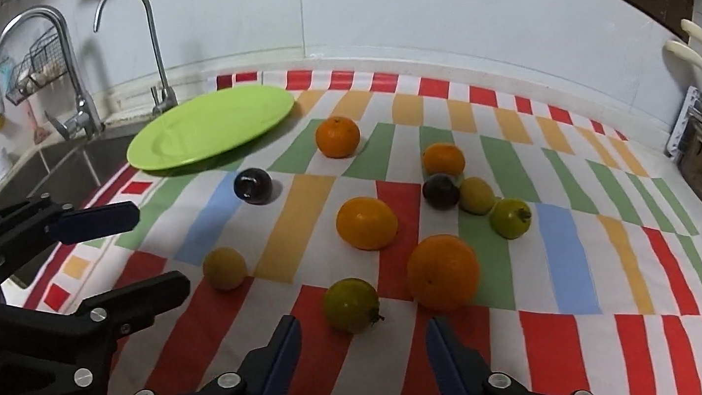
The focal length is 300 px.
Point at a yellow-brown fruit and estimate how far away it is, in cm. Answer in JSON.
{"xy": [225, 267], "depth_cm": 16.2}
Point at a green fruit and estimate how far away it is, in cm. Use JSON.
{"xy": [352, 305], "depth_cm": 14.3}
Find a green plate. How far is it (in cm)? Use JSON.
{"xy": [213, 125], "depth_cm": 32.8}
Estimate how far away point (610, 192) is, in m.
0.252
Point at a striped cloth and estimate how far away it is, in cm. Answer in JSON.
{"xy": [547, 360], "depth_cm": 13.8}
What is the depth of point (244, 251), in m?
0.193
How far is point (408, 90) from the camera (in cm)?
40.3
